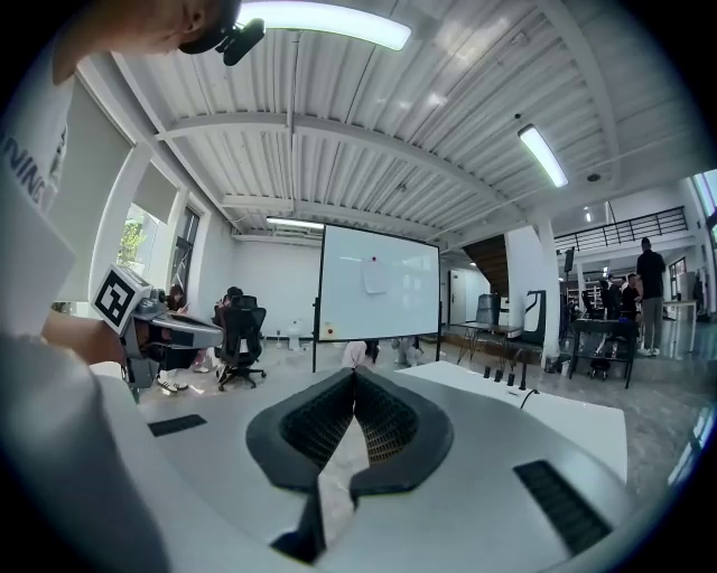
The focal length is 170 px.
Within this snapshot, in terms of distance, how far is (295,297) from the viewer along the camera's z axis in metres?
4.051

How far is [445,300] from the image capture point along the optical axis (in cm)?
539.1

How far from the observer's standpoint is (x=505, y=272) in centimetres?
403.0

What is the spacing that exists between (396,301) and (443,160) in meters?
1.912

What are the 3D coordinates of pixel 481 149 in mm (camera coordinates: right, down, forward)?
(1503, -1612, 1441)

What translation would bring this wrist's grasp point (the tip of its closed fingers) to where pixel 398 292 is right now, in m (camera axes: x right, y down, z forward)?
(0.374, 0.032, 1.349)

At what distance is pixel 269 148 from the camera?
1653 millimetres

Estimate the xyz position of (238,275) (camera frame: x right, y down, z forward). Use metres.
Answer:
(-2.945, -0.176, 3.723)

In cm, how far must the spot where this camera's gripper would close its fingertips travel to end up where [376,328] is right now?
129.3

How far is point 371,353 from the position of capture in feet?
7.289

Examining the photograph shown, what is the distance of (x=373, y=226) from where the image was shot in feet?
13.430

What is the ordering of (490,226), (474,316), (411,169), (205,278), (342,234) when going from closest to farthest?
(342,234) < (411,169) < (205,278) < (490,226) < (474,316)

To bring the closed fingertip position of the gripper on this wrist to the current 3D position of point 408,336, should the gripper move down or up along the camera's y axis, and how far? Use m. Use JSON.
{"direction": "down", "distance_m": 0.435}

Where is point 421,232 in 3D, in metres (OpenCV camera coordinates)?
(1.564, -1.216, 3.813)

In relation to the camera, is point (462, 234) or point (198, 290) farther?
point (462, 234)

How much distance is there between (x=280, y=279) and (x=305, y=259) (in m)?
0.797

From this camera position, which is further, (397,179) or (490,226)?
(490,226)

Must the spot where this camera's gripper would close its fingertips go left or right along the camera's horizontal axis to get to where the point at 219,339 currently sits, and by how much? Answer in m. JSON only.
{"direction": "left", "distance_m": 0.198}

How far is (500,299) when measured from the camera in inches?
150.13

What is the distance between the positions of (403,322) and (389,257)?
59.1 centimetres

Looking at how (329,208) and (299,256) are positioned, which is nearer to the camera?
(329,208)

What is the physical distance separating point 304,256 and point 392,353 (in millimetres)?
3132

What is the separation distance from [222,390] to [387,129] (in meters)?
3.515

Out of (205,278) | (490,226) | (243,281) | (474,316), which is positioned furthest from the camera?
(474,316)

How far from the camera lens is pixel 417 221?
11.851 ft

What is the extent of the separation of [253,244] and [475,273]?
7.481 meters

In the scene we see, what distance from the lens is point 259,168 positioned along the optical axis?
6.525ft
